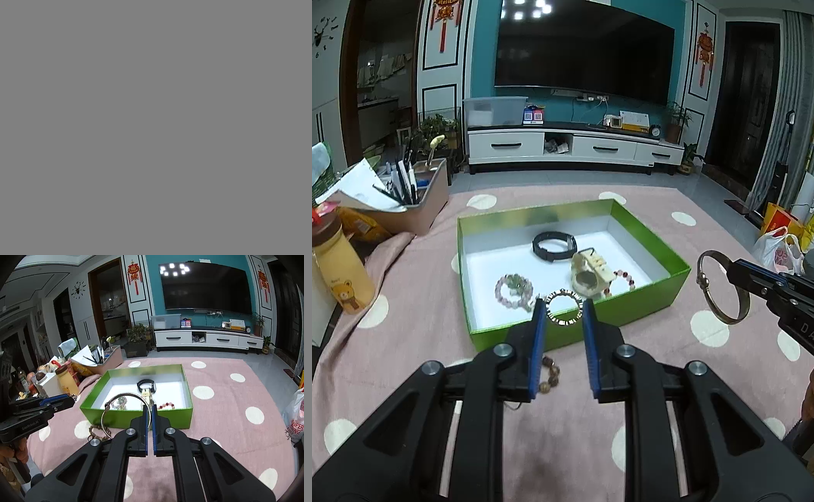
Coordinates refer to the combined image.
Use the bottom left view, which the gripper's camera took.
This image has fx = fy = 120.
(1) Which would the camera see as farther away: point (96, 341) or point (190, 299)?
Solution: point (96, 341)
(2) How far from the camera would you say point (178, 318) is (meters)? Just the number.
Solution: 1.60
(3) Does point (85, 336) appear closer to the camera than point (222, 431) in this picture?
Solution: no
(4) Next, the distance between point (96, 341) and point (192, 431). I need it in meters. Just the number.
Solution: 2.91
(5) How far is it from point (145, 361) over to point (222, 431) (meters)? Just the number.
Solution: 0.49
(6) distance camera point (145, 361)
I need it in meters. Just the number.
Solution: 0.62
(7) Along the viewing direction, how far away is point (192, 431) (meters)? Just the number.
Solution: 0.24
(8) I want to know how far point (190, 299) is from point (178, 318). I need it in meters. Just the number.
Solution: 0.47
